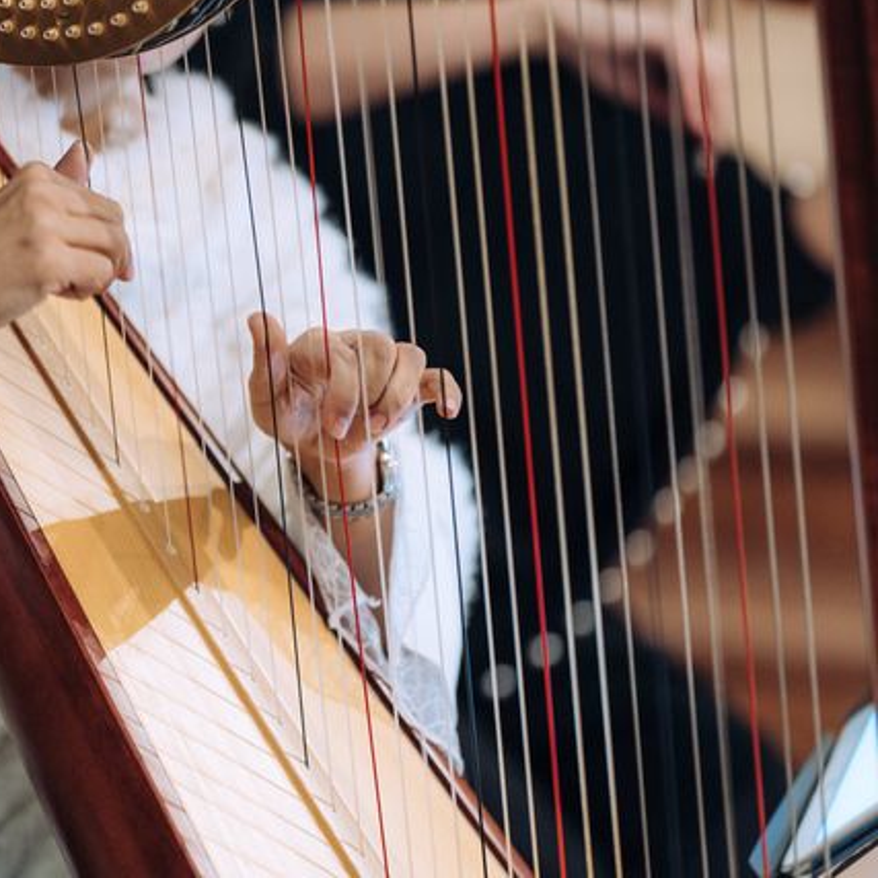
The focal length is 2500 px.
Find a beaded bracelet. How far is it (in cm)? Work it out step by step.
Pixel: (367, 504)
Edge pixels: (313, 513), (397, 471)
Span in the image = √((397 − 313)² + (513 − 471)²) = 94 px
True span ≈ 6.0 cm
Depth = focal length × true span ÷ span in the image = 2500 × 6.0 ÷ 94 = 159.6 cm
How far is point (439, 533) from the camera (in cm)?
166.5
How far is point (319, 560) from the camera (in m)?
1.561
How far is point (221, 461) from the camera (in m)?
1.545
